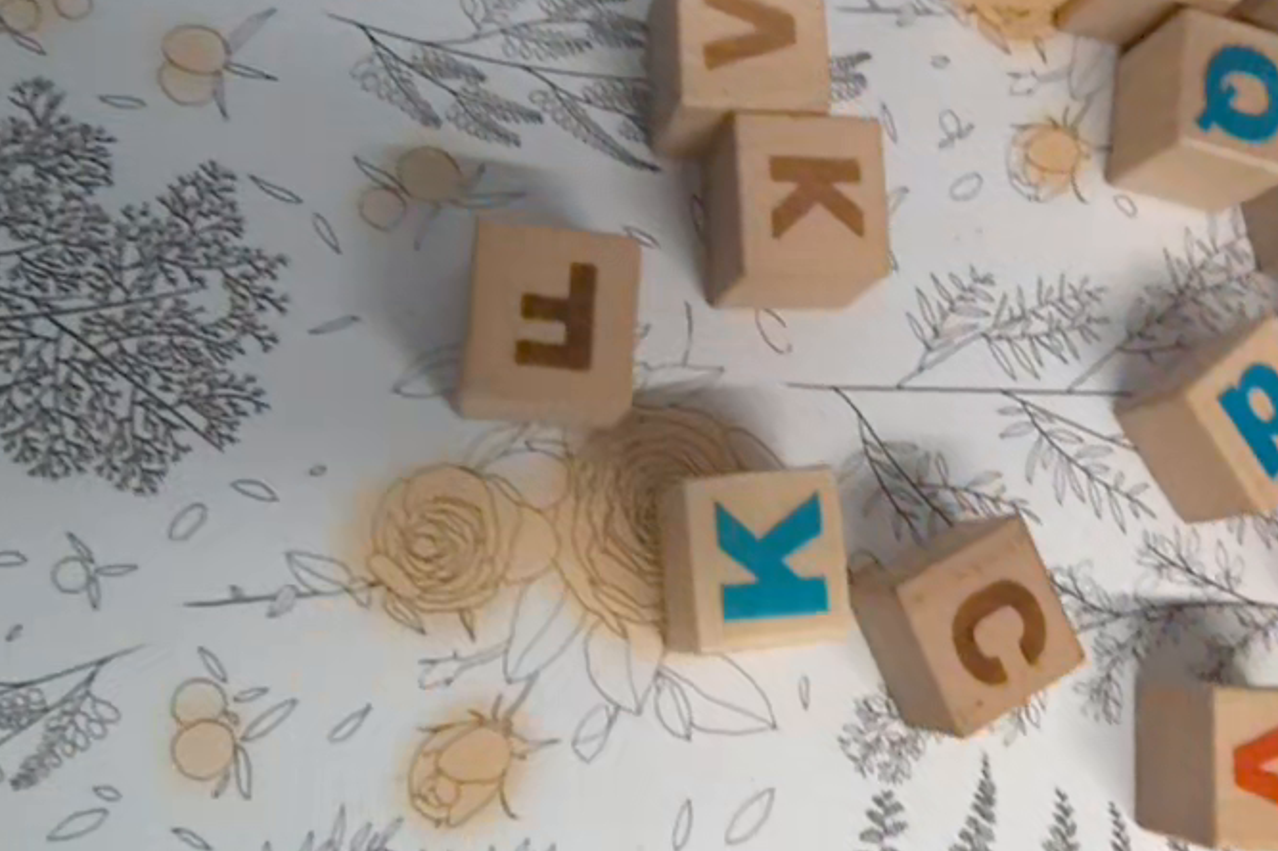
Prompt: Listing the plain-wood letter block @ 556,284 and the cube @ 1208,77 by position from left to right, someone accidentally reversed the order. Which ended up last, the plain-wood letter block @ 556,284 or the cube @ 1208,77?
Response: the plain-wood letter block

Prompt: Which side of the plain-wood letter block @ 556,284, left or right as the camera sees it, would you poke so that it slides closer to the cube @ 1208,77?
Response: left

